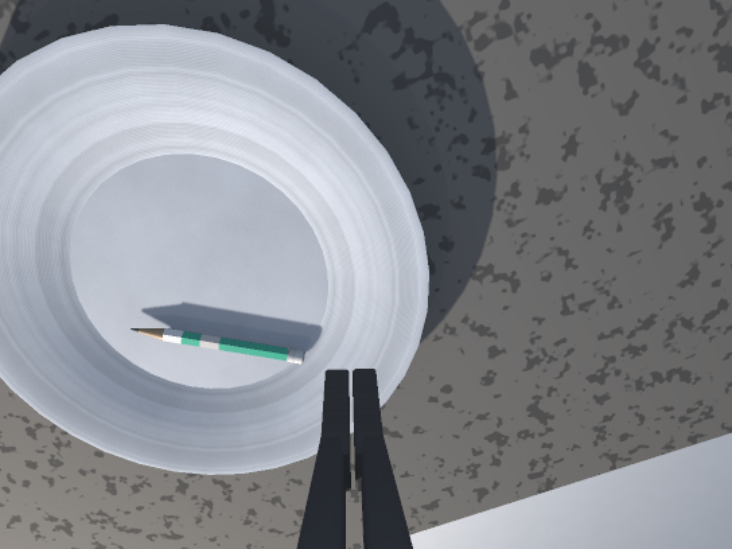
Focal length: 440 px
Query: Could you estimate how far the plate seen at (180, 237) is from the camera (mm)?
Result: Roughly 206 millimetres
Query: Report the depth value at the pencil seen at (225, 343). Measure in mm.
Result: Roughly 221 millimetres
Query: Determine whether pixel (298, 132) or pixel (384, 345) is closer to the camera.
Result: Pixel (298, 132)
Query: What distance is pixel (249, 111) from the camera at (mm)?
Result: Roughly 179 millimetres
